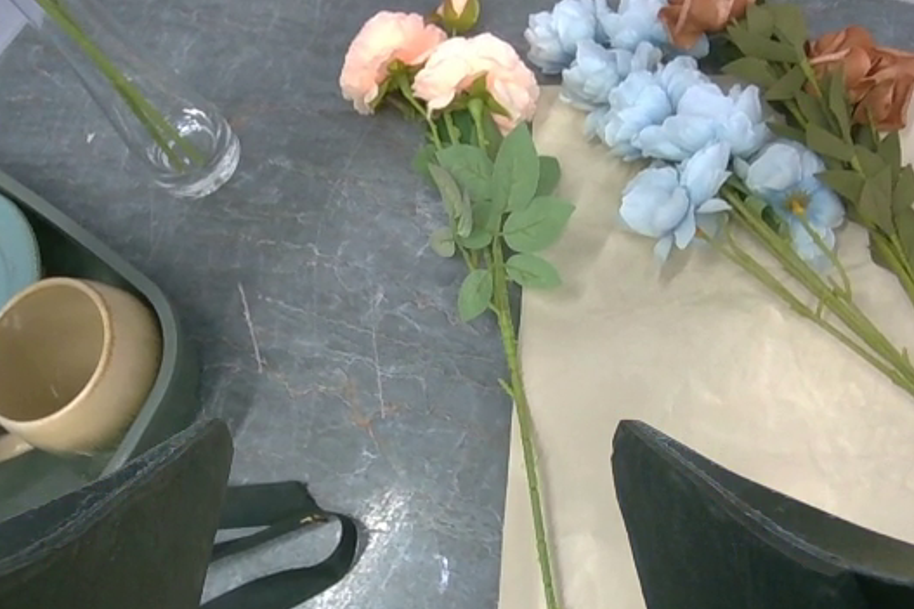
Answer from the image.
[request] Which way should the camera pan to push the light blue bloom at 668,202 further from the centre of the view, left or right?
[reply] Left.
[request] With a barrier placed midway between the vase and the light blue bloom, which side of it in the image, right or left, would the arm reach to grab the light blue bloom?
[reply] Right.
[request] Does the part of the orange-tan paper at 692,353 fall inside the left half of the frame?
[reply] No.
